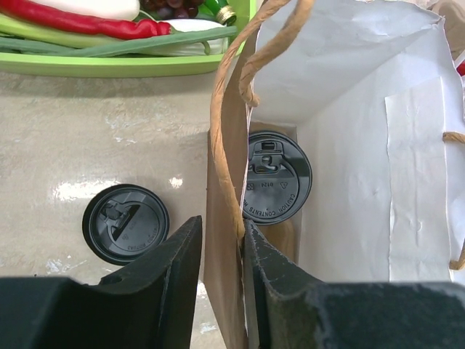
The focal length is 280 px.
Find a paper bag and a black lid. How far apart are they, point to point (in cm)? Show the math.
Paper bag: pixel (393, 63), depth ≈ 21.3 cm
Black lid: pixel (126, 219), depth ≈ 33.5 cm
Offset in the image plane ≈ 28.5 cm
Depth offset = 33.5 − 21.3 = 12.2 cm
Straight-line distance = √(offset in the image plane² + depth offset²) = √(28.5² + 12.2²) = 31.0 cm
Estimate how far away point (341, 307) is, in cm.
3.2
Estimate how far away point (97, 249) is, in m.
0.319
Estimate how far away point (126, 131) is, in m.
0.374
